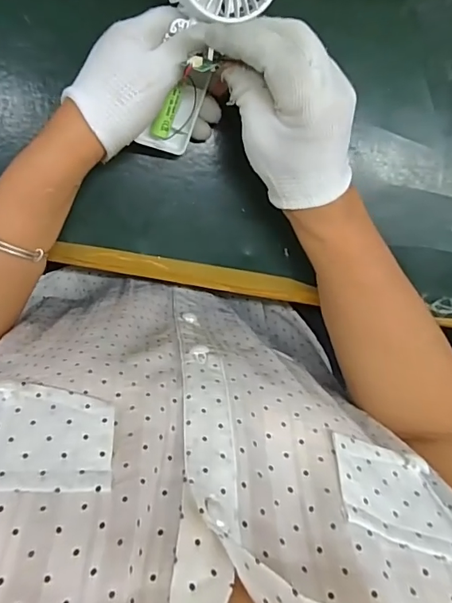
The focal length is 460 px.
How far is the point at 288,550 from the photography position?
231 millimetres

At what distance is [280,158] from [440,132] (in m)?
0.18

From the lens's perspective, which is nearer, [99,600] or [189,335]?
[99,600]

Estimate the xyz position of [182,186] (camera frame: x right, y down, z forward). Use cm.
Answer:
(-3.8, -9.9, 36.1)

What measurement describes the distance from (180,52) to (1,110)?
16.1 cm

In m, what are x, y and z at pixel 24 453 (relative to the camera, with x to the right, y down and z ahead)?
(-0.086, 0.058, 0.205)

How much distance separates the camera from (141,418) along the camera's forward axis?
234 mm

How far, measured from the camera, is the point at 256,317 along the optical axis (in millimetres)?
500

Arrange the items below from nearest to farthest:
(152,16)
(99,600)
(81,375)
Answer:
(99,600) < (81,375) < (152,16)

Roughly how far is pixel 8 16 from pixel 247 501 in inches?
14.36

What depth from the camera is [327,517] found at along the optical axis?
0.24m

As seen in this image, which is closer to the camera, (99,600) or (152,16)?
(99,600)

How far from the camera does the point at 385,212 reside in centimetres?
40.2

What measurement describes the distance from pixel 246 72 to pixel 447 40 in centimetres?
20.6

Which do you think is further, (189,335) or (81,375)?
(189,335)

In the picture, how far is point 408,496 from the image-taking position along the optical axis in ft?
0.88

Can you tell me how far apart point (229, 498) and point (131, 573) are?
0.179 ft

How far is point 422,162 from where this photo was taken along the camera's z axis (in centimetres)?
38.7

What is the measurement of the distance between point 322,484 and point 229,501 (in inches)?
1.79

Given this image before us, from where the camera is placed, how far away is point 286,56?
0.795ft

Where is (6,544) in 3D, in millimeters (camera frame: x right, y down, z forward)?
(-81, 81, 184)

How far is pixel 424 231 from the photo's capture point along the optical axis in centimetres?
40.6

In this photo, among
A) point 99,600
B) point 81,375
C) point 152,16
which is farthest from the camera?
point 152,16
